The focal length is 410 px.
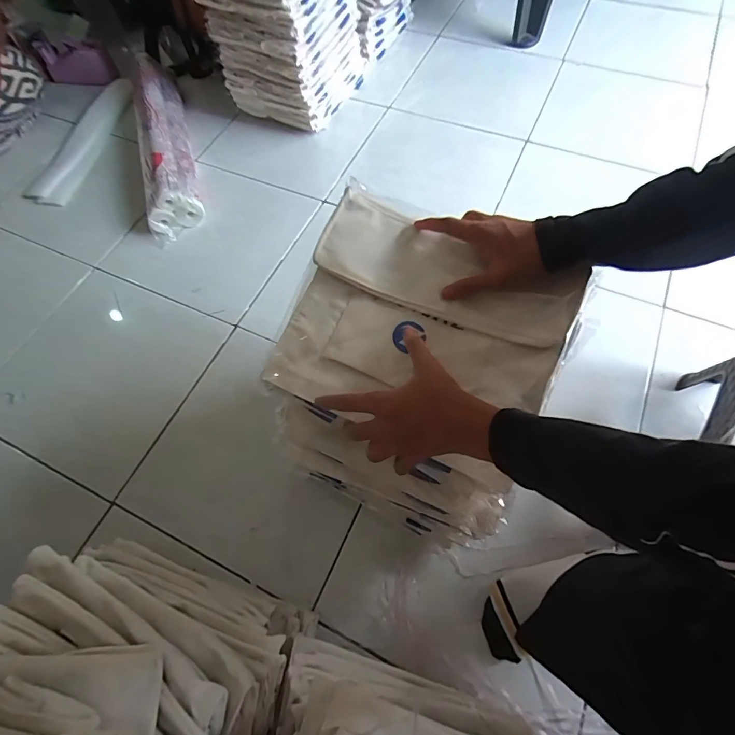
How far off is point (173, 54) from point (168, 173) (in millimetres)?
603

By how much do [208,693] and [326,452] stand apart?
25.7 cm

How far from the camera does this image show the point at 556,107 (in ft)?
3.703

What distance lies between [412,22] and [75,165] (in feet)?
3.599

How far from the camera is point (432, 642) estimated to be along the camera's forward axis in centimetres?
60.7

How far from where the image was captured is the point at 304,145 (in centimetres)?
109.7

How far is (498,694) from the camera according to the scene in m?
0.570

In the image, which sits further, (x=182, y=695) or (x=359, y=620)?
(x=359, y=620)

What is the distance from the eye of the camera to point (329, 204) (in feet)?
3.331

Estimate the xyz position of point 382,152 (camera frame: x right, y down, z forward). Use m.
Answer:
(0.039, -0.572, 1.080)

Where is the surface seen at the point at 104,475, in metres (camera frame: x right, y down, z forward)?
(-0.473, 0.194, 0.731)

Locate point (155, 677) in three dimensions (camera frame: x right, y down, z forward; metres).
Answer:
(-0.195, 0.284, 0.372)

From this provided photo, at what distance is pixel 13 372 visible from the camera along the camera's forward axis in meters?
0.848

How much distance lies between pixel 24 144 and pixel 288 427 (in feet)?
4.291

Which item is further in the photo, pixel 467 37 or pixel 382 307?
pixel 467 37

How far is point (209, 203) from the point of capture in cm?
100.9

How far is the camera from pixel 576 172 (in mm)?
1066

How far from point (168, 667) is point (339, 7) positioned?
131.5 cm

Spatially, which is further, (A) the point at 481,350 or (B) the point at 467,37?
(B) the point at 467,37

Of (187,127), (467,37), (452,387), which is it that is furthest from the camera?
(467,37)

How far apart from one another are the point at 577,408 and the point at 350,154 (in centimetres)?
84.2

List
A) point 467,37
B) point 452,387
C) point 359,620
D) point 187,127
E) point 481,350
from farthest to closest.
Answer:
point 467,37 → point 187,127 → point 359,620 → point 481,350 → point 452,387

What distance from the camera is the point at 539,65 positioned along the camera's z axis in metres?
1.192
